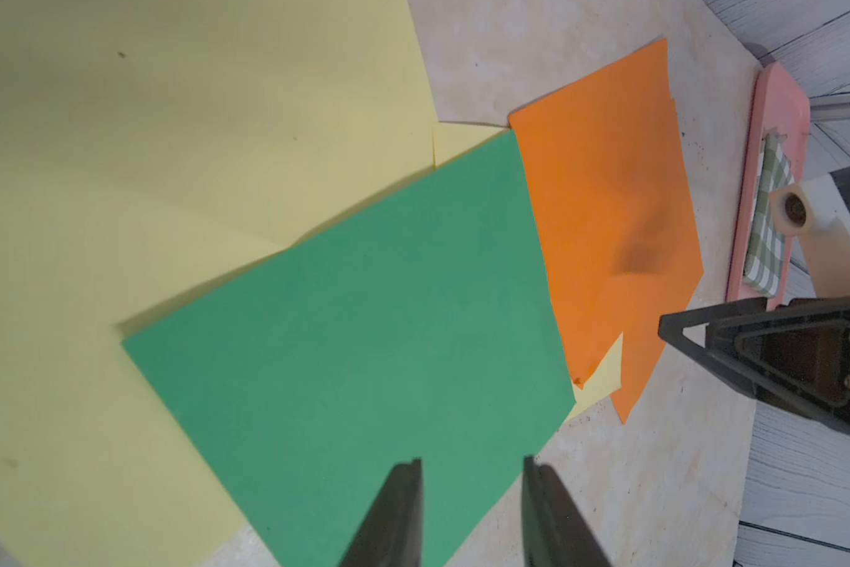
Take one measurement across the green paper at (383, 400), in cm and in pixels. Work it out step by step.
Real size ≈ 18.9 cm
Edge pixels: (227, 489), (551, 307)
Apparent size = √((551 - 227)² + (489 - 307)²) = 372 px
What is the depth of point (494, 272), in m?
0.235
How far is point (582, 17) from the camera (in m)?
0.263
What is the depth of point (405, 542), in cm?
6.9
